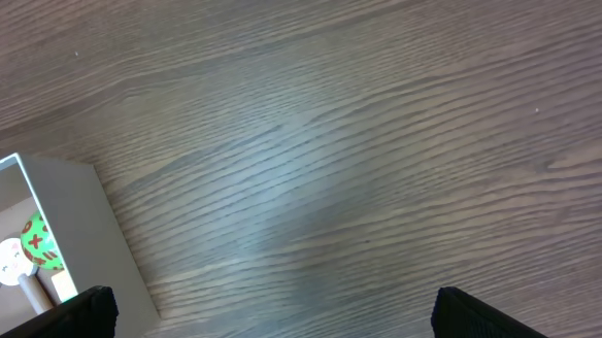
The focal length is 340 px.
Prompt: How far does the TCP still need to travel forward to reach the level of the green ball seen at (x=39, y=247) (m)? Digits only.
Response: 0.174

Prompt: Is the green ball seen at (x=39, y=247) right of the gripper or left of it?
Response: left

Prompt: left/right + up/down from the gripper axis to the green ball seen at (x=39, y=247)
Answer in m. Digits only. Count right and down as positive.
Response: [-0.208, 0.105]

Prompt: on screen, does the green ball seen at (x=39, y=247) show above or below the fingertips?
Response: above

